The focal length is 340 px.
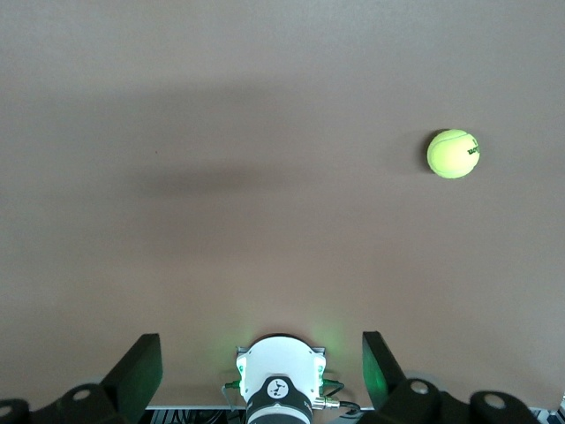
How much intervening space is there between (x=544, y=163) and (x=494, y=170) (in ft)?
0.242

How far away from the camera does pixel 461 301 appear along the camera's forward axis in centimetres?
65.2

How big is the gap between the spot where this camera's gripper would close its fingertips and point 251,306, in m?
0.525

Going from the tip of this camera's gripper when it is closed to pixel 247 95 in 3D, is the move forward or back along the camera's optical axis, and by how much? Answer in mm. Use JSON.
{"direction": "forward", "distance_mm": 323}

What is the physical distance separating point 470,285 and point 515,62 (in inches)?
15.15

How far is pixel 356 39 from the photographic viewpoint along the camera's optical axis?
450 millimetres

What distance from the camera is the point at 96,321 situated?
0.696 m

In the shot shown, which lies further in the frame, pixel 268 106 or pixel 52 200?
pixel 52 200

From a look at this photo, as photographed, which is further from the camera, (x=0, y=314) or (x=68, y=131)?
(x=0, y=314)

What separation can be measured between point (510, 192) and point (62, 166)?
0.721m

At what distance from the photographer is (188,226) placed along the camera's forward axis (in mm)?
588

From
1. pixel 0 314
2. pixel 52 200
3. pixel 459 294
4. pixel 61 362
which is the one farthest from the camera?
pixel 61 362

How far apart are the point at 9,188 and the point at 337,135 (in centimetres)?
54.2

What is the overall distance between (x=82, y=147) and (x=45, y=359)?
1.744ft

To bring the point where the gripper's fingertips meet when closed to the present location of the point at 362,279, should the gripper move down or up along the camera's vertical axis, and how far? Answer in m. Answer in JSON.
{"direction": "down", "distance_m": 0.063}

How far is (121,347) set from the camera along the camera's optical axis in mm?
731

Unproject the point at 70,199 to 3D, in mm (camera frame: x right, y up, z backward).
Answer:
(-360, 24, -568)

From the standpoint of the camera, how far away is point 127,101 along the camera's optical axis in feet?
1.615

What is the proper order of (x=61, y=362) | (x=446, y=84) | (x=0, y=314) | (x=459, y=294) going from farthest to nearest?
1. (x=61, y=362)
2. (x=0, y=314)
3. (x=459, y=294)
4. (x=446, y=84)

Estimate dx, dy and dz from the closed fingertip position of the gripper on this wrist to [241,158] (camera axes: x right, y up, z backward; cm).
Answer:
(-5.6, 14.5, -36.6)

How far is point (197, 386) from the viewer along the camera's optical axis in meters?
0.787

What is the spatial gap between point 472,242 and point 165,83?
559 mm

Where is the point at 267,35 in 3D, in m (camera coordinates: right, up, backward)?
(-0.022, 0.235, -0.450)

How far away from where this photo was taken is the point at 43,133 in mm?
517

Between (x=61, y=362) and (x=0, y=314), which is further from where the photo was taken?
(x=61, y=362)

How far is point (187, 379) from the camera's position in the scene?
0.778m

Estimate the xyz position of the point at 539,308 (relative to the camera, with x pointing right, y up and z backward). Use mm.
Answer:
(495, -185, -655)
